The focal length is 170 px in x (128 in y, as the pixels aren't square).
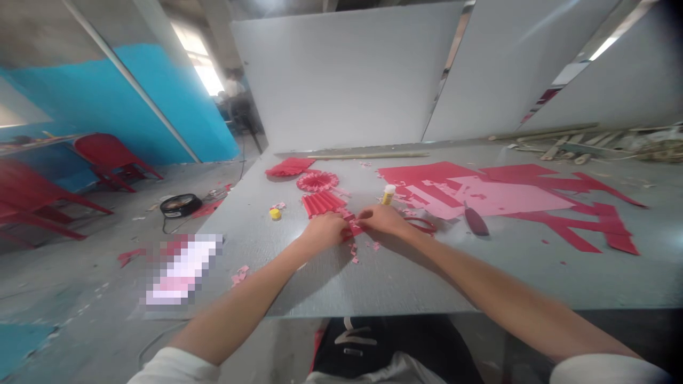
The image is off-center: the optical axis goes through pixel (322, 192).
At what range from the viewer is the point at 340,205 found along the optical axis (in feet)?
1.606

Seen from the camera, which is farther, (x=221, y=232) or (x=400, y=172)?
(x=400, y=172)

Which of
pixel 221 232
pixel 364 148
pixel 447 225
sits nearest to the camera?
pixel 447 225

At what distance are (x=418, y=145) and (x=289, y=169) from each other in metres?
0.719

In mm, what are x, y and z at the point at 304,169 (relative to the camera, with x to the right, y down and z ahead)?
(-77, -129, 713)

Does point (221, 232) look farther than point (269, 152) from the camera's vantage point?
No

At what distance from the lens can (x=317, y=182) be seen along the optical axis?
0.605 m

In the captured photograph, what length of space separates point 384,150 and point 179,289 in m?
0.972

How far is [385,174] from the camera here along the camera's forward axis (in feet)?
2.109

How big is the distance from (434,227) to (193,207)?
7.247 ft

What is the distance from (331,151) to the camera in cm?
89.9

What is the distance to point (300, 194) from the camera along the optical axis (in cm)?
56.4

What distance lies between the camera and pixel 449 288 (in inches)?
11.16

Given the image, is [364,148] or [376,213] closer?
[376,213]

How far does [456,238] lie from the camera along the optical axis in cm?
36.9

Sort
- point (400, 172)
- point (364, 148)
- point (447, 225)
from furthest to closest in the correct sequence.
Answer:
point (364, 148), point (400, 172), point (447, 225)

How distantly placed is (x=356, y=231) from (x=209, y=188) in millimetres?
2508

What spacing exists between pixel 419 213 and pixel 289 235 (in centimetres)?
34.3

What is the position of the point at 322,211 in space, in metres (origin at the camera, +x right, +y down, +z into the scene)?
(-0.001, 0.070, 0.474)

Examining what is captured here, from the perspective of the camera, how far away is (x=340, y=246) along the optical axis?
371 mm

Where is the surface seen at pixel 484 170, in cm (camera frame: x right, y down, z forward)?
(59.9, -10.5, 62.8)

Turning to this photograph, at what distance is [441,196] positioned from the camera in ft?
1.638

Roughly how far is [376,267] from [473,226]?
26.3cm
